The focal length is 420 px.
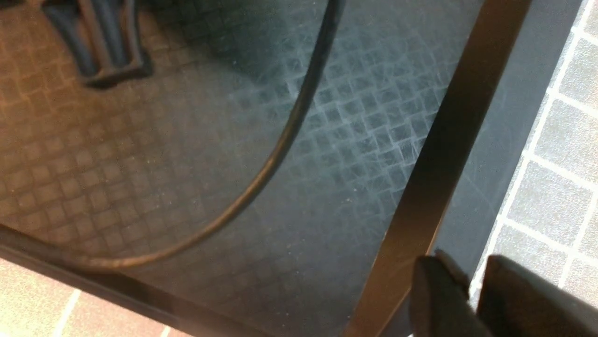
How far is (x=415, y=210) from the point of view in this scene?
222 mm

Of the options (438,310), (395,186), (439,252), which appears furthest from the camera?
(395,186)

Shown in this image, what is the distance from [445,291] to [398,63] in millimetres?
171

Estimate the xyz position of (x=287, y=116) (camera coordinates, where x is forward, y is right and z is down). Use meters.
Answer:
(0.229, -0.011, -0.032)

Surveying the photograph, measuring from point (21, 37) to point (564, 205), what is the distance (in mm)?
312

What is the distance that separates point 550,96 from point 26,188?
29.3 cm

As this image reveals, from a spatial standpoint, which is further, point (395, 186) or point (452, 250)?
point (395, 186)

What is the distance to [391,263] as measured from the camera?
0.724 ft

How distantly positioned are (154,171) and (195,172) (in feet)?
0.066

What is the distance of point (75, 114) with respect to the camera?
0.216m

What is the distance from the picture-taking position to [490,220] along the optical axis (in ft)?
0.684

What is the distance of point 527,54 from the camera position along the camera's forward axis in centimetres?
21.4

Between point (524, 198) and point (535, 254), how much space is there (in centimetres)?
3.3

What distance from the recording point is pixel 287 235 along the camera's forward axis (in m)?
0.227

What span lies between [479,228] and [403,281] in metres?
0.045

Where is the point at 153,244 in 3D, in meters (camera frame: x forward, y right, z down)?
(0.218, -0.079, 0.035)

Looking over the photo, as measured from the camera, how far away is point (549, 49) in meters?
0.216

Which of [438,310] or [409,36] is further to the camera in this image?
[409,36]

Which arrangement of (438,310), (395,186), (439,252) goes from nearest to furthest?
(438,310) → (439,252) → (395,186)

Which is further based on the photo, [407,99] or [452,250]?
[407,99]

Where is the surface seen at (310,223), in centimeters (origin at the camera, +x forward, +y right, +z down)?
(22.9, 0.2, 2.6)

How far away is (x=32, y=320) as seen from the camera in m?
0.212

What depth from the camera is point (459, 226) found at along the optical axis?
8.13 inches
